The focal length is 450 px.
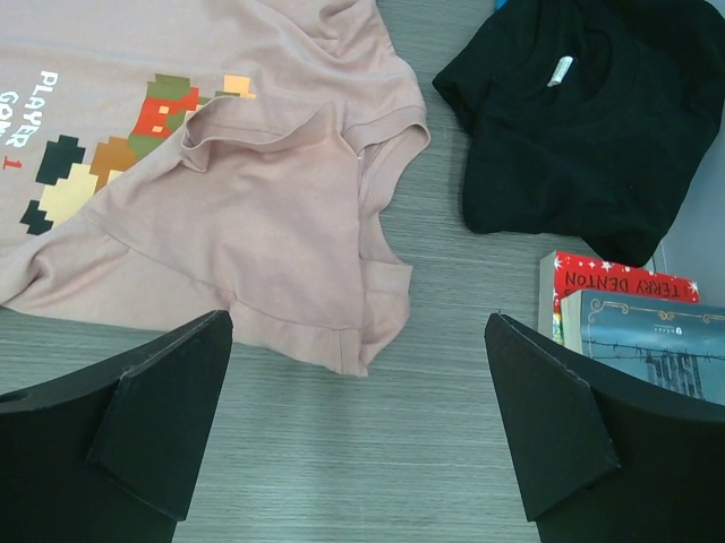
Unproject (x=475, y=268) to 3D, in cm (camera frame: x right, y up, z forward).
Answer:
(9.0, 0.2, 36.0)

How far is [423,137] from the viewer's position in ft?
1.27

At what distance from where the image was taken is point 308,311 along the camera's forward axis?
309mm

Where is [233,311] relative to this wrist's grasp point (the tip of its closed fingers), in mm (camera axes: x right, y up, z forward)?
(-88, -10, 160)

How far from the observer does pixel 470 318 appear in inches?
13.64

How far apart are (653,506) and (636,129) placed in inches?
14.92

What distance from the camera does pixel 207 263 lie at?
0.32 metres

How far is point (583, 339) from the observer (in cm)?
30.9

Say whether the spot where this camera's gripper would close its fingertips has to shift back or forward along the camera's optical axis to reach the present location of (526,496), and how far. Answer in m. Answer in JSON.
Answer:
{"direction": "back", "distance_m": 0.036}

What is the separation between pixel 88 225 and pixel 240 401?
0.17m

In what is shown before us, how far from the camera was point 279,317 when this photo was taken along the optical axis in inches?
11.99

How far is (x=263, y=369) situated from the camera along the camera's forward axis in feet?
1.03

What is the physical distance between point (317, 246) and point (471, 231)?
0.13 meters

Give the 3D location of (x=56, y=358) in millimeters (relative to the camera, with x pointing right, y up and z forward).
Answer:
(-209, -59, 297)

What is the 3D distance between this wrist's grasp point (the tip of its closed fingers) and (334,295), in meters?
0.17

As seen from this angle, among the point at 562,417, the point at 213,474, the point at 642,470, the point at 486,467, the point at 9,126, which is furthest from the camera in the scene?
the point at 9,126

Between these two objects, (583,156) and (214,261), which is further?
(583,156)

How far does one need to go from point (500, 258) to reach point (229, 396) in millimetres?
235

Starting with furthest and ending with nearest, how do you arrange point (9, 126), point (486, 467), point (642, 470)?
point (9, 126)
point (486, 467)
point (642, 470)

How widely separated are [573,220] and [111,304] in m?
0.35

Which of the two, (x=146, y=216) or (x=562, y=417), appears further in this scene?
(x=146, y=216)

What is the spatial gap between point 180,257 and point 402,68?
253mm

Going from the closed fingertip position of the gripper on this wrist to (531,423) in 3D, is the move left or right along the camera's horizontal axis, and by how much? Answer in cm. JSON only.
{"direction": "right", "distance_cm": 4.5}

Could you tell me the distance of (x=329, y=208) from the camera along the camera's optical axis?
1.133 ft

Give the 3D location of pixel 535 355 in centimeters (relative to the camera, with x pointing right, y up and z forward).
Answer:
(4.2, -2.1, 10.8)

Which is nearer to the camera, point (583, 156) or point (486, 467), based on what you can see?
point (486, 467)

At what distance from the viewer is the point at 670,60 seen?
385mm
